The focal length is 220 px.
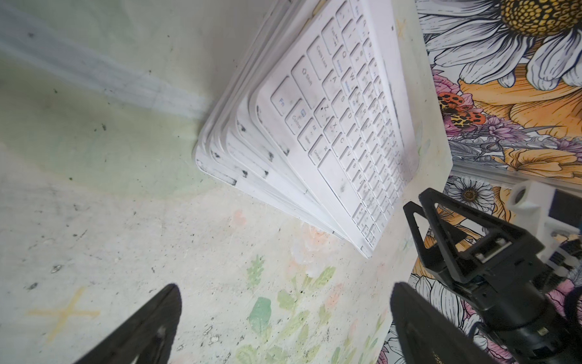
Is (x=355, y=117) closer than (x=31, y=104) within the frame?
No

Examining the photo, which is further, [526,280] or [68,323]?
[526,280]

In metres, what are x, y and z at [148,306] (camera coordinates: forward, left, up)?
(0.079, 0.051, -0.042)

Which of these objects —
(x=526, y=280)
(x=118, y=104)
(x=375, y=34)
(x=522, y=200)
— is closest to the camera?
(x=118, y=104)

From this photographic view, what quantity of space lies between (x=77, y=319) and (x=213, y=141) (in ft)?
0.426

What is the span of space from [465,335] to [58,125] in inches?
7.37

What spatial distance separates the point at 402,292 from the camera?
9.1 centimetres

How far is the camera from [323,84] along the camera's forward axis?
149 millimetres

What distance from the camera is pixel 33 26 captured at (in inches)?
3.64

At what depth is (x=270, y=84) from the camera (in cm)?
12.2

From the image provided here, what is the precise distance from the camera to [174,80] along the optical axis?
13.4 centimetres

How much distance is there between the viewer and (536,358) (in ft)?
0.690

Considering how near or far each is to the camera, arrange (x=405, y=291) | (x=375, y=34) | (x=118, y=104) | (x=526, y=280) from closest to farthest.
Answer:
(x=405, y=291)
(x=118, y=104)
(x=375, y=34)
(x=526, y=280)

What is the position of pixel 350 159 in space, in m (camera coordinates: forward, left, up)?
(0.194, -0.053, 0.020)

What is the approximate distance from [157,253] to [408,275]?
719 mm

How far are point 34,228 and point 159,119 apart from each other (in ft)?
0.264

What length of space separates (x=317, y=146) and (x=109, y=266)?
0.155 metres

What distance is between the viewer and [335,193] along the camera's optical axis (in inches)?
7.64

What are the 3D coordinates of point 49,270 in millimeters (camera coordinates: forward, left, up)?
(119, 132, -45)

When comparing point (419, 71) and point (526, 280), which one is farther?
point (419, 71)

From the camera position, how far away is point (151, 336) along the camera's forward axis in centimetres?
7.7

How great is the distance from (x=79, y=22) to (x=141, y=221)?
0.105 m

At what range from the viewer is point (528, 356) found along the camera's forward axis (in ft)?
0.704
